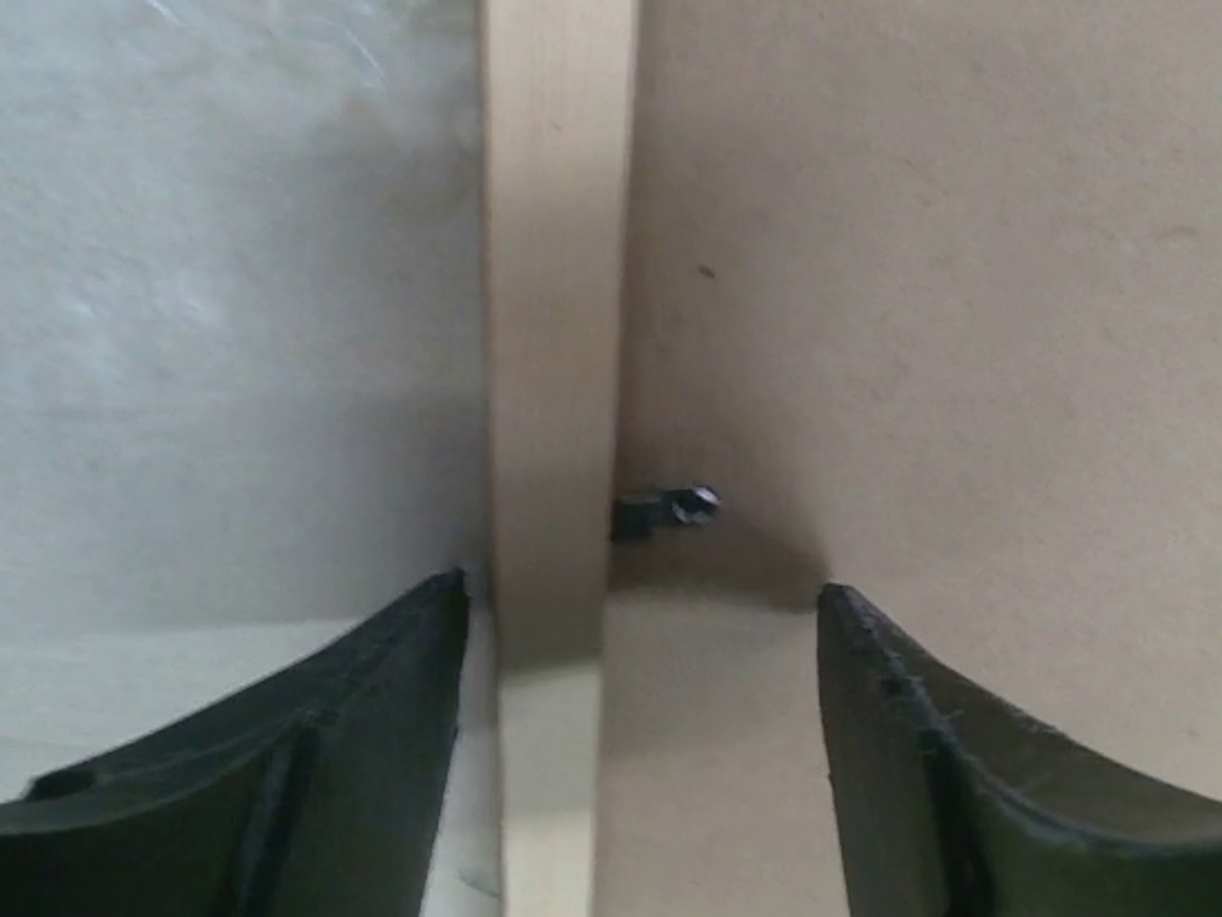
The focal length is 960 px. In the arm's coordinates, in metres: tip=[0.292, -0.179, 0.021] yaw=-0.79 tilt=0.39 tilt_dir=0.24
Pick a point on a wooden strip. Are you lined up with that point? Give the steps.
Wooden strip: pixel (590, 10)
Going straight down, the gripper lands at: (638, 582)
Error right in the image ≈ -0.005 m
Error up in the image ≈ 0.084 m
Image right, in the arm's axes = (cos(yaw), sin(yaw)) = (cos(-0.79), sin(-0.79)) = (0.704, -0.710)
Image up, in the arm's axes = (-sin(yaw), cos(yaw)) = (0.710, 0.704)
Move = error right × image right + error up × image up = -0.005 × (0.704, -0.710) + 0.084 × (0.710, 0.704) = (0.056, 0.063) m
Goal = tip + move = (0.292, -0.179) + (0.056, 0.063) = (0.348, -0.116) m
Distance to move = √(0.056² + 0.063²) = 0.084 m
Lined up (within 0.02 m)? 0.084 ≥ 0.02, so no
